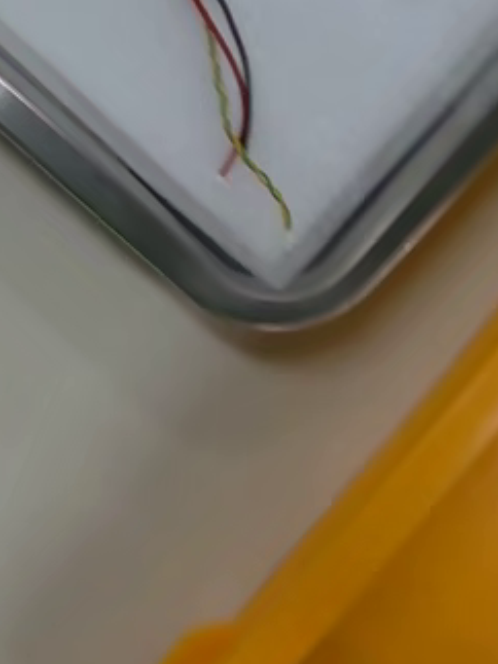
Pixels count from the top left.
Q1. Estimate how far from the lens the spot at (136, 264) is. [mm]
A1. 275

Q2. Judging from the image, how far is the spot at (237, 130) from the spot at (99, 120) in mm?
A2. 46

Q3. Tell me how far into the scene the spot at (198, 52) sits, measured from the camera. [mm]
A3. 273

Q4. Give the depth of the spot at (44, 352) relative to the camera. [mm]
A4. 272

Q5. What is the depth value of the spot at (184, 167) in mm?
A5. 275

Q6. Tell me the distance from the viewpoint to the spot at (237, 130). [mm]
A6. 276

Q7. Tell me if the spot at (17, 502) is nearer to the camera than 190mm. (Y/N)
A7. N

